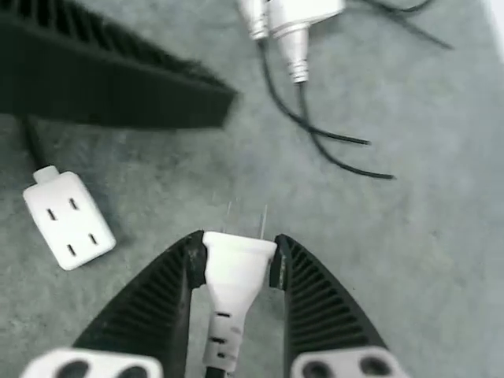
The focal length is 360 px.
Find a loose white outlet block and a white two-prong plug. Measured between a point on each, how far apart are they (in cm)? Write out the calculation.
Loose white outlet block: pixel (67, 220), depth: about 20.0 cm
White two-prong plug: pixel (235, 272), depth: about 11.9 cm
Gap in the image plane: about 9.7 cm
Depth gap = 20.0 - 11.9 = 8.1 cm
Distance = sqrt(gap in the image plane^2 + depth gap^2) = sqrt(9.7^2 + 8.1^2) = 12.6 cm
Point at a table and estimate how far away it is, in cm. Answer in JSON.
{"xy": [409, 236], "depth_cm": 31.0}
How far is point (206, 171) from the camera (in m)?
0.25
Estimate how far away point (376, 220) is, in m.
0.30
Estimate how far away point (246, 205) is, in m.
0.26
